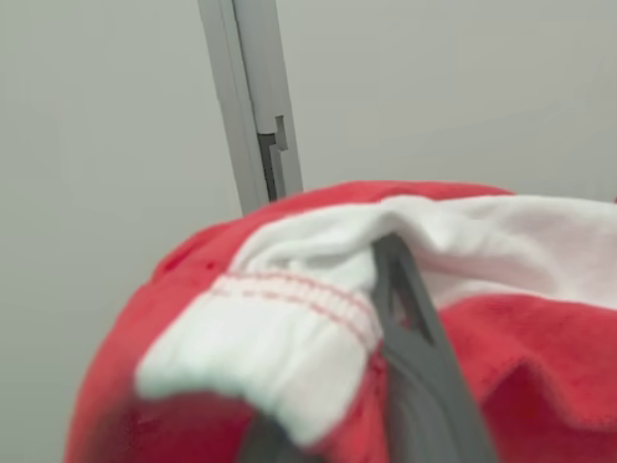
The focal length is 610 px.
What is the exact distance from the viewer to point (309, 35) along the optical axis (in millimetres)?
570

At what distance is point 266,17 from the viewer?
1.800 feet

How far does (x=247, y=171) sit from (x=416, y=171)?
196 millimetres

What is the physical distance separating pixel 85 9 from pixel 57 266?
21.1cm

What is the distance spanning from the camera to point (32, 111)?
0.492 metres

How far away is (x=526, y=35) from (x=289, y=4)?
11.80 inches

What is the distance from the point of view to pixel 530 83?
0.701m

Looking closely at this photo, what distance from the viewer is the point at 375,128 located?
629 mm

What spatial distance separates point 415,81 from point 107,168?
0.317m

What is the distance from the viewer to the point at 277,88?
574mm

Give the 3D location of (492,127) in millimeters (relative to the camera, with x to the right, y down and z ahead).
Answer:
(218, -124, 695)

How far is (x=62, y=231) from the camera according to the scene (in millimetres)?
528

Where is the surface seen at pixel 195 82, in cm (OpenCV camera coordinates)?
(-9.6, -13.0, 53.7)

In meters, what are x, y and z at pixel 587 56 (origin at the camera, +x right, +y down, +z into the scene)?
(0.354, -0.223, 0.727)

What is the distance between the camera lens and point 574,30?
2.314 ft

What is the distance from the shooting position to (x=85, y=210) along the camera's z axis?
1.741ft

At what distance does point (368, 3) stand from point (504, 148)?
25.4cm

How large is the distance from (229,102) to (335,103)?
10.9 cm
